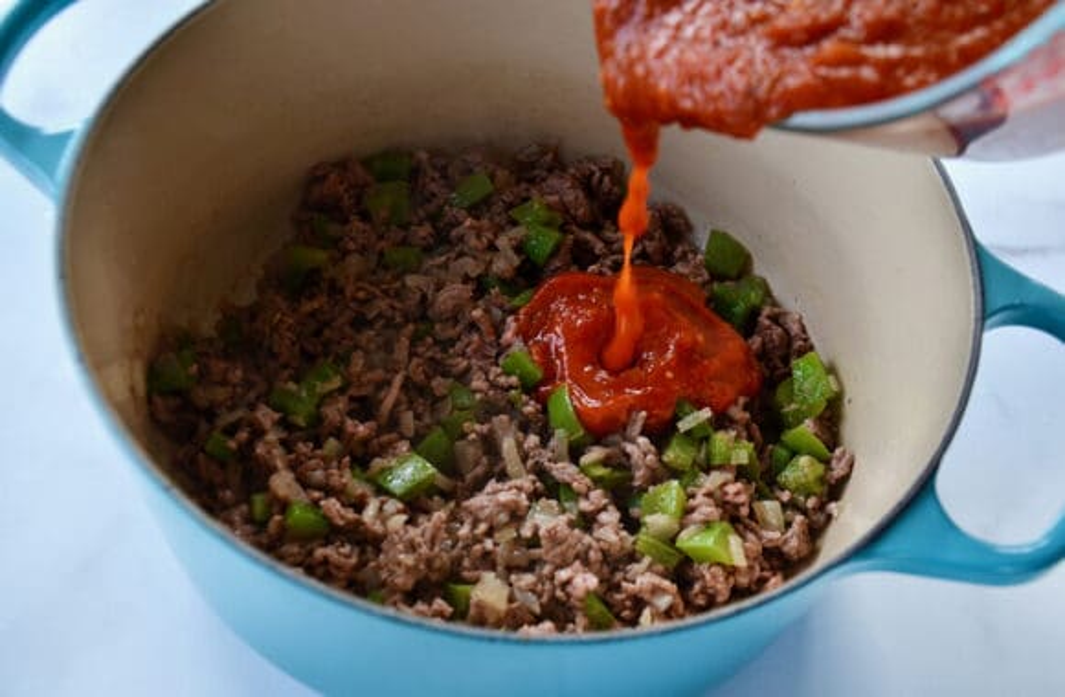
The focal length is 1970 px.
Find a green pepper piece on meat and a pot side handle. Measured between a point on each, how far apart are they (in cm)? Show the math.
Green pepper piece on meat: pixel (406, 477), depth ≈ 58.6 cm
Pot side handle: pixel (926, 508), depth ≈ 49.9 cm
Offset across the image ≈ 13.7 cm
Depth offset = 58.6 - 49.9 = 8.7 cm
Straight-line distance = √(offset across the image² + depth offset²) = √(13.7² + 8.7²) = 16.2 cm
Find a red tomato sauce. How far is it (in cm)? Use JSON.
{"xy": [656, 358], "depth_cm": 61.9}
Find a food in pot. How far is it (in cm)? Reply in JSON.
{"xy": [483, 409], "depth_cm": 61.6}
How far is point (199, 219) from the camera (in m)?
0.622
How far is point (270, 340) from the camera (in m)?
0.622
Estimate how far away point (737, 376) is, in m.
0.624
